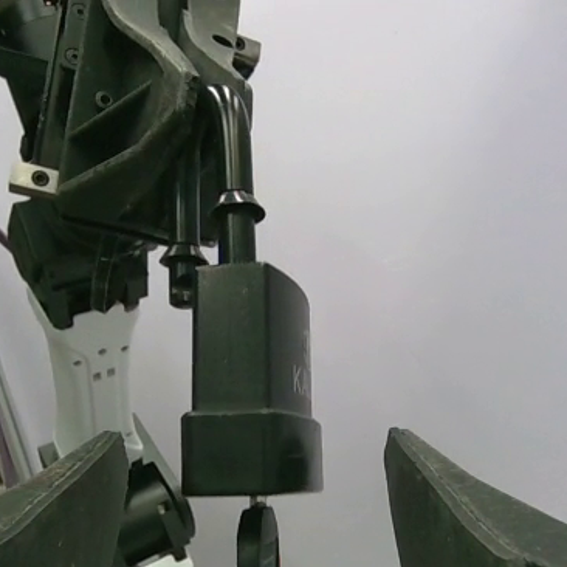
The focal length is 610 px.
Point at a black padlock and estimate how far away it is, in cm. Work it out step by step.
Position in the image: (250, 428)
Edges: (251, 262), (251, 494)
Size in pixels = 494 − 262 = 232 px
Real size ≈ 5.3 cm
Distance from the camera = focal length × real size ÷ size in pixels = 610 × 5.3 ÷ 232 = 13.9 cm
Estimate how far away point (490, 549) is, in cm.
7.7
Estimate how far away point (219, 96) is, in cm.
15.4
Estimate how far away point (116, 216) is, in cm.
20.3
